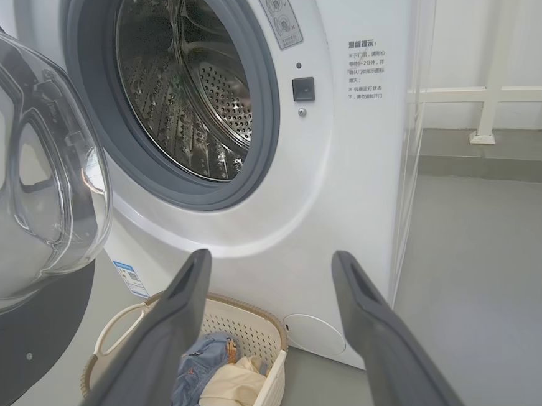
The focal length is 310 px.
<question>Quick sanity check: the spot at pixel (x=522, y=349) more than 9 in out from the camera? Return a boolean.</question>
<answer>True</answer>
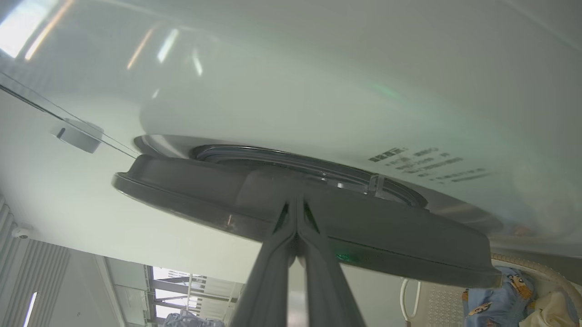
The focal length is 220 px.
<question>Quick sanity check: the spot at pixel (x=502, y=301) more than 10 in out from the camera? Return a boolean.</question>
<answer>True</answer>
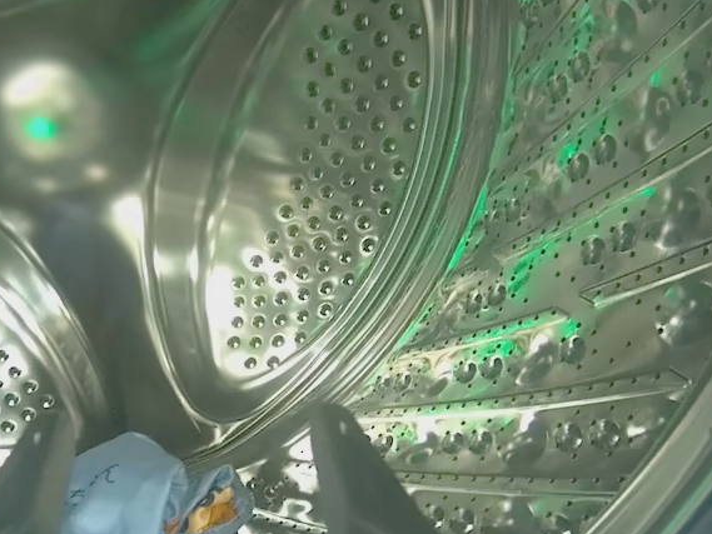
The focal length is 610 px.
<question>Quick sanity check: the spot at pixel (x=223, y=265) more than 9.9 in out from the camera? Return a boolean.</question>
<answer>True</answer>
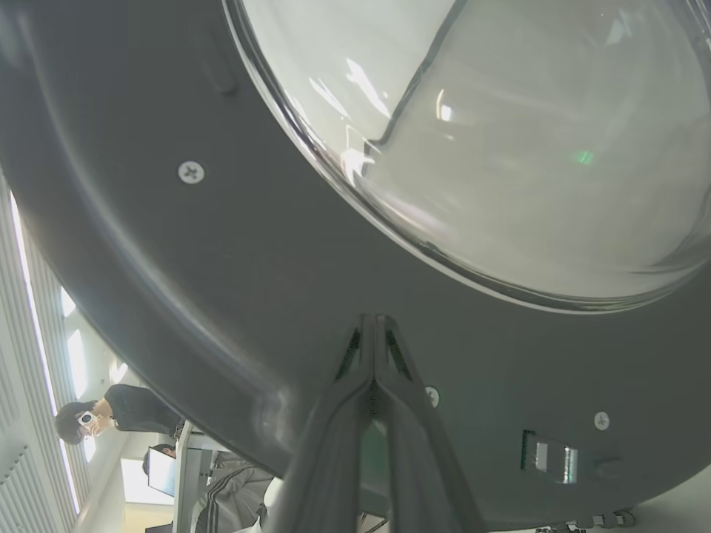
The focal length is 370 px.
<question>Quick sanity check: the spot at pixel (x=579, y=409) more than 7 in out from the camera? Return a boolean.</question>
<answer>False</answer>
